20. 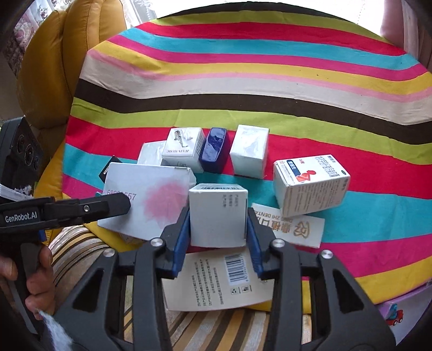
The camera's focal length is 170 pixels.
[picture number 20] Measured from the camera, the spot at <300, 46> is 11.6in away.
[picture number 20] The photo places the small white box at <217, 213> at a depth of 4.1in.
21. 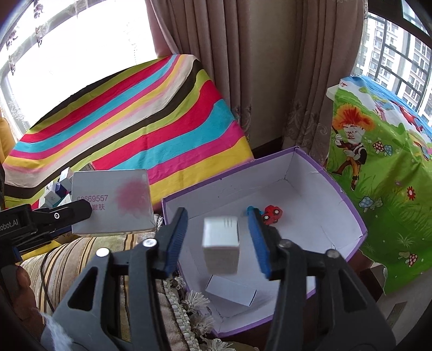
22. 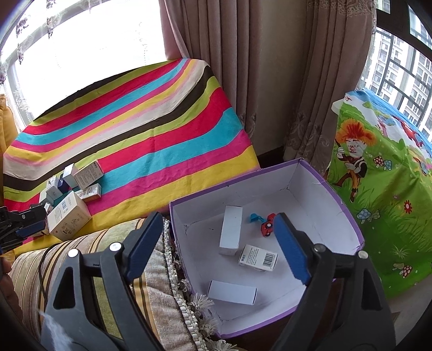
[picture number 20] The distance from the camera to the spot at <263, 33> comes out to 12.7in.
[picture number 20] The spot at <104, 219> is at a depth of 4.7in.
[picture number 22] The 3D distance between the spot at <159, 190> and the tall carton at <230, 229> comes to 6.0in.
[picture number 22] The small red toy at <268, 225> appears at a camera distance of 12.7in.
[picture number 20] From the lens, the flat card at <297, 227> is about 5.4in away.
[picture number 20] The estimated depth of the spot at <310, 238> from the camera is 5.1in.
